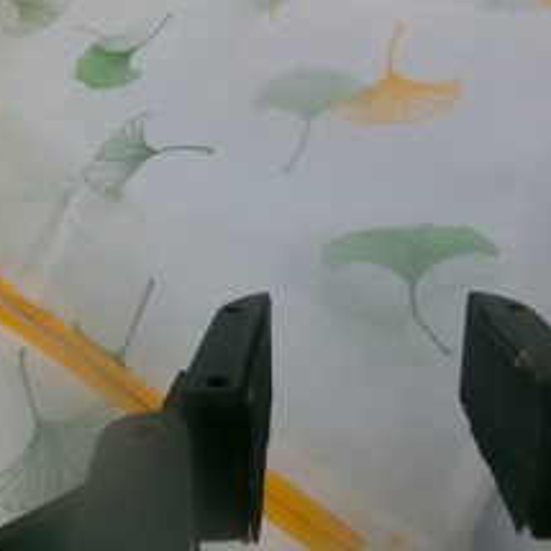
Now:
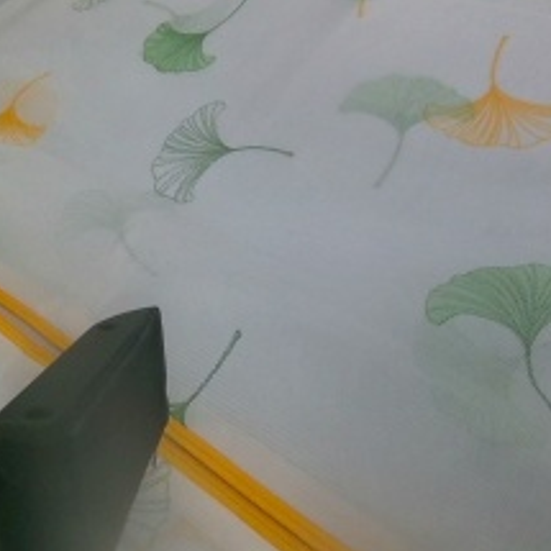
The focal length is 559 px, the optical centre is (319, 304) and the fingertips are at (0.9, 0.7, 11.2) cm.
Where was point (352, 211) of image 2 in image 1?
[264, 193]
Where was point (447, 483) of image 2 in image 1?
[339, 404]
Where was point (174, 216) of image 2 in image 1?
[108, 213]
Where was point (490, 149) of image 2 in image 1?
[386, 126]
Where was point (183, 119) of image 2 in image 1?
[114, 131]
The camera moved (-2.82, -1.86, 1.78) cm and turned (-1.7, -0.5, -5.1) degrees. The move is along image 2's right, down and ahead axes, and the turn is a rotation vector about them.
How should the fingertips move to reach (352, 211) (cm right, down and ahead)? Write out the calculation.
Match in image 1: (264, 193)
Lens distortion: small
Corrected for the turn = (264, 193) rotated by (1.7, 0.5, 5.1) degrees = (279, 171)
Disparity in x = 279 − 352 = -73 px
Pixels from centre = 279 − 319 = -40 px
Depth = (focal length × move right − pixels from centre × move ahead) ÷ disparity = (559 × (-2.82) − (-40) × 1.78) ÷ (-73) = (-1576.38 − (-71.2)) ÷ (-73) = -1505.18 ÷ (-73) = 20.6 cm
Right of the camera = (x − centre x) × depth ÷ focal length = (352 − 319) × 20.6 ÷ 559 = 1.2 cm
Down from the camera = (y − centre y) × depth ÷ focal length = (211 − 304) × 20.6 ÷ 559 = -3.4 cm
Offset = (right, down, depth) − fingertips = (1.2, -3.4, 20.6) − (0.9, 0.7, 11.2) = (0.3, -4.1, 9.4) cm
Between the fingers? no
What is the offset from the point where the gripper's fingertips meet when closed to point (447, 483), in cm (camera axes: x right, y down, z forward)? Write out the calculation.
Match in image 1: (339, 404)
Lens distortion: small
Corrected for the turn = (339, 404) rotated by (1.7, 0.5, 5.1) degrees = (336, 389)
Disparity in x = 336 − 447 = -111 px
Pixels from centre = 336 − 319 = 17 px
Depth = (focal length × move right − pixels from centre × move ahead) ÷ disparity = (559 × (-2.82) − 17 × 1.78) ÷ (-111) = (-1576.38 − 30.26) ÷ (-111) = -1606.64 ÷ (-111) = 14.5 cm
Right of the camera = (x − centre x) × depth ÷ focal length = (447 − 319) × 14.5 ÷ 559 = 3.3 cm
Down from the camera = (y − centre y) × depth ÷ focal length = (483 − 304) × 14.5 ÷ 559 = 4.6 cm
Offset = (right, down, depth) − fingertips = (3.3, 4.6, 14.5) − (0.9, 0.7, 11.2) = (2.4, 3.9, 3.3) cm
Between the fingers? no
